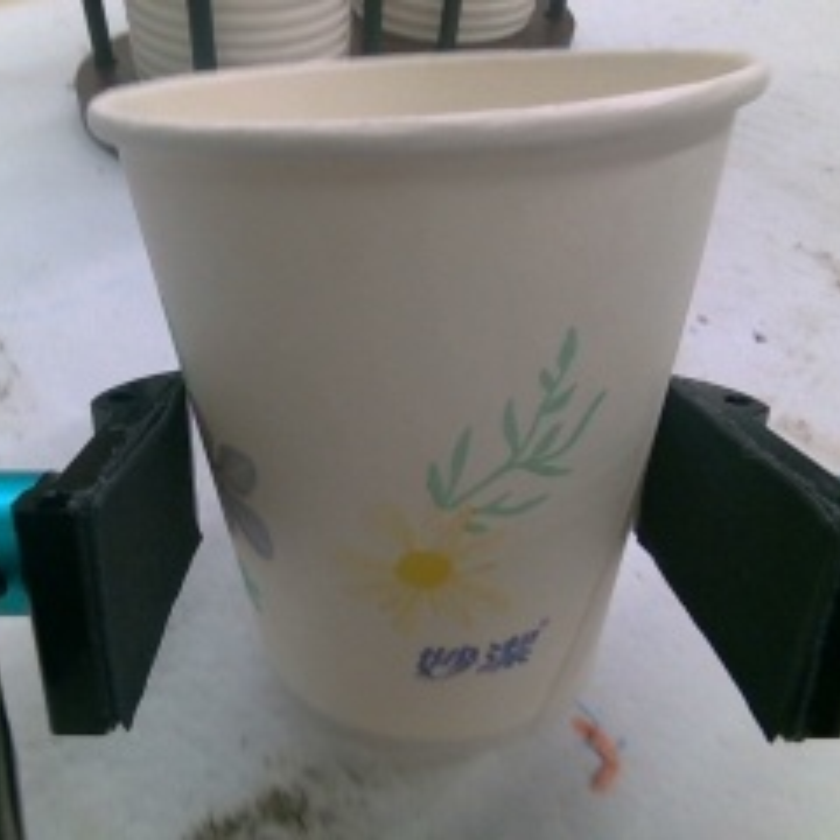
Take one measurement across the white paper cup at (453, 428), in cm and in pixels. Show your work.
Actual size ≈ 8.8 cm
Edges: (423, 57), (479, 734)
Size in pixels = sqrt((479 - 423)^2 + (734 - 57)^2) = 679 px
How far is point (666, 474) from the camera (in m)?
0.09
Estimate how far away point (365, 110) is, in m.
0.10
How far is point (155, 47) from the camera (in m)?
0.23
